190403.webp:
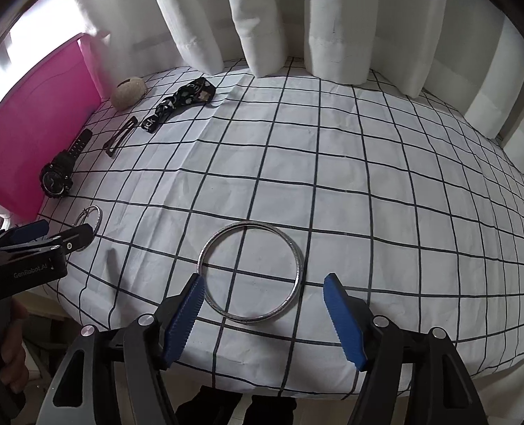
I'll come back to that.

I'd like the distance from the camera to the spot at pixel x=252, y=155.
approximately 0.193 m
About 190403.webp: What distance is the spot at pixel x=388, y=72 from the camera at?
approximately 0.250 m
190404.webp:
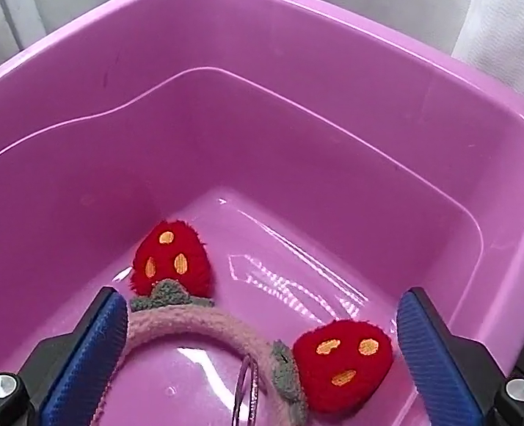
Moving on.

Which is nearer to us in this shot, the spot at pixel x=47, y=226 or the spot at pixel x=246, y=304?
the spot at pixel x=47, y=226
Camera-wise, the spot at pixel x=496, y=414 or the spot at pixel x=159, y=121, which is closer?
the spot at pixel x=496, y=414
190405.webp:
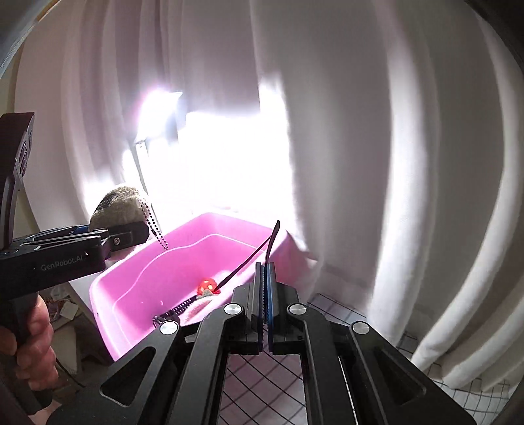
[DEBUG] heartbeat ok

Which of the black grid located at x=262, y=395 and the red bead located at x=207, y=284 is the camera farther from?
the red bead
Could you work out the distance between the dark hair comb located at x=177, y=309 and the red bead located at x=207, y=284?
approximately 0.099 m
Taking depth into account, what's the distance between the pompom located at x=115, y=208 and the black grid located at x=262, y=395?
approximately 0.354 m
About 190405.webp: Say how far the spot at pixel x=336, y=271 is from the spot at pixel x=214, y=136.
approximately 0.394 m
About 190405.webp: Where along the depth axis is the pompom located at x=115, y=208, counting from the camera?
approximately 0.132 m
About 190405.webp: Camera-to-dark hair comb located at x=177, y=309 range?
approximately 0.426 m
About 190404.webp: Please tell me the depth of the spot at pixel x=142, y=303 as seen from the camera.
approximately 0.287 m
